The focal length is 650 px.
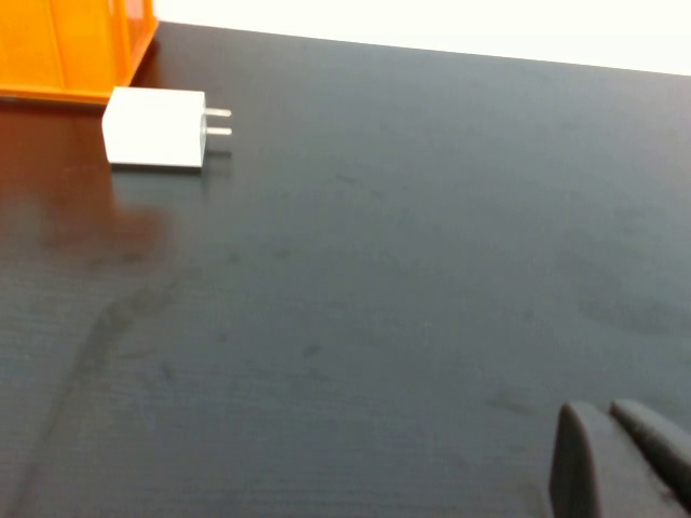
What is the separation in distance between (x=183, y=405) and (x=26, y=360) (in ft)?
0.22

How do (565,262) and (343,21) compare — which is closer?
(565,262)

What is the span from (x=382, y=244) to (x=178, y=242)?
107 millimetres

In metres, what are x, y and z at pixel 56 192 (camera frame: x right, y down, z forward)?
(-0.153, -0.043, 0.352)

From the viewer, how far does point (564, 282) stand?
348 millimetres

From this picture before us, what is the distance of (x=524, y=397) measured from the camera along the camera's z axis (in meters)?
0.29

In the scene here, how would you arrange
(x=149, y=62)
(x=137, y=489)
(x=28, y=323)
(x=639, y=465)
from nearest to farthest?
(x=639, y=465)
(x=137, y=489)
(x=28, y=323)
(x=149, y=62)

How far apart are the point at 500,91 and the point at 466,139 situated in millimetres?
89

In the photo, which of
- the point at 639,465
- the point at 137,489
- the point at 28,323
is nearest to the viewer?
the point at 639,465

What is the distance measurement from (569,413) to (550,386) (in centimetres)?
19.0

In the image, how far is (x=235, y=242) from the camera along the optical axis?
340 mm

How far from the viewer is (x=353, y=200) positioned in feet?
1.25

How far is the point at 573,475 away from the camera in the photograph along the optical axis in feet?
0.35

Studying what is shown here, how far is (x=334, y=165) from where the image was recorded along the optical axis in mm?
405

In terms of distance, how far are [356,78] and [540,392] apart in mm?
300

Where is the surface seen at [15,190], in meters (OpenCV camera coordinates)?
(-0.173, -0.044, 0.348)

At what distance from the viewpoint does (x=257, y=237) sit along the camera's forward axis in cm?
34.4

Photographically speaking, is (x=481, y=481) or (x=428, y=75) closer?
(x=481, y=481)

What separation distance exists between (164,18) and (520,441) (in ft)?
1.45

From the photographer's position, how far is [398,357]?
29.4 cm

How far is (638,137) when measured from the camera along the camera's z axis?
18.93 inches

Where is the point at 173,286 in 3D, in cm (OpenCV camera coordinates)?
(-8.1, 0.6, 31.0)
